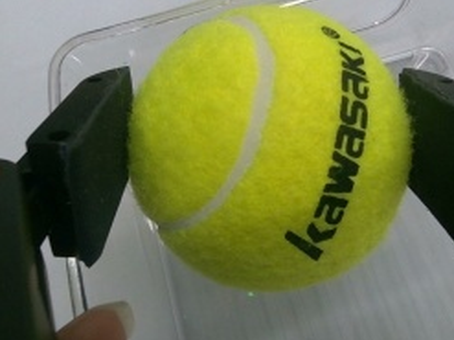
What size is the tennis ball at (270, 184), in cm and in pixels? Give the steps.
Actual span ~ 6.6 cm
Edges: (270, 6), (270, 289)
Apparent span = 289 - 6 = 283 px
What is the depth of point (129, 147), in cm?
10.1
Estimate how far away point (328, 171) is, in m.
0.082
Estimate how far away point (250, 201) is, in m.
0.083
